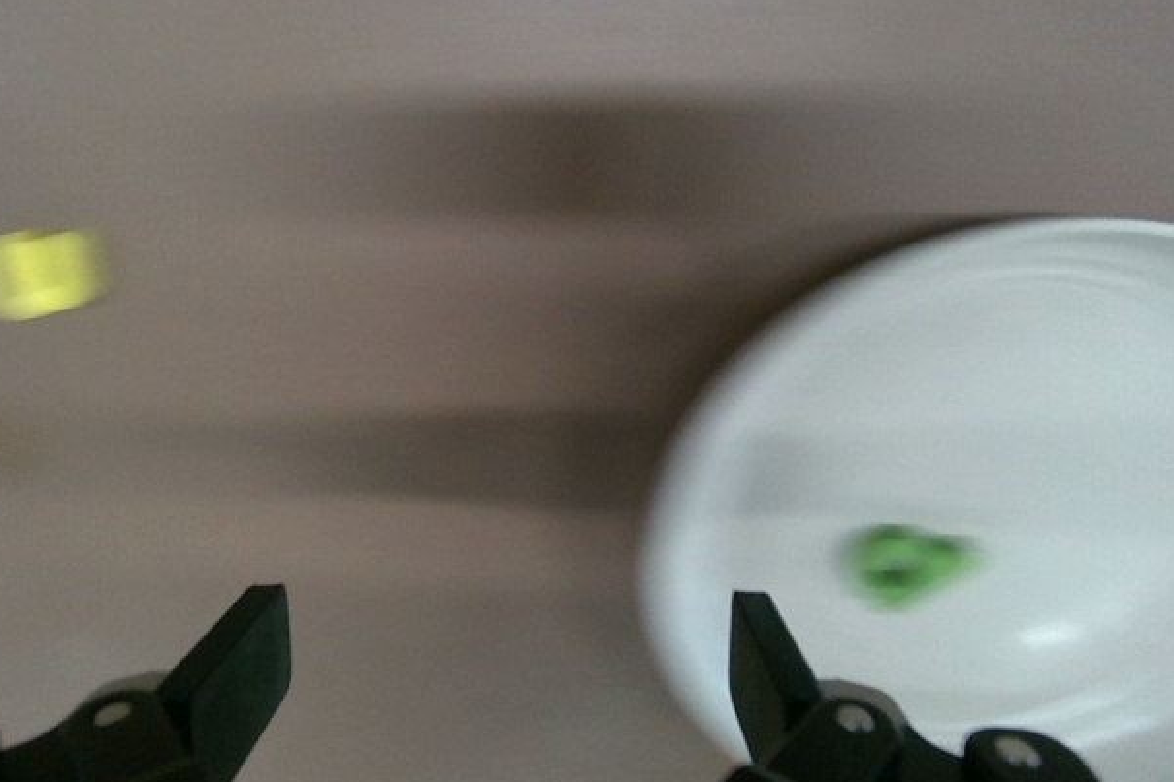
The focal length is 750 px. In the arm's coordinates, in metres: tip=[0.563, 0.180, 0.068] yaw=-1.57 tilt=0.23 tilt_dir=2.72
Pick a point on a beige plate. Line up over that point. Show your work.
Beige plate: pixel (949, 350)
Spot straight below the gripper: (550, 452)
Error right in the image: about 0.112 m
Error up in the image: about 0.038 m
Image right, in the arm's axes = (cos(yaw), sin(yaw)) = (cos(-1.57), sin(-1.57)) = (0.001, -1.000)
Image up, in the arm's axes = (-sin(yaw), cos(yaw)) = (1.000, 0.001)
Move = error right * image right + error up * image up = 0.112 * (0.001, -1.000) + 0.038 * (1.000, 0.001) = (0.038, -0.112) m
New position = tip + move = (0.563, 0.180) + (0.038, -0.112) = (0.601, 0.068) m
Distance to move = sqrt(0.038^2 + (-0.112)^2) = 0.118 m
Lined up to begin with (within 0.02 m)? 0.118 >= 0.02, so no
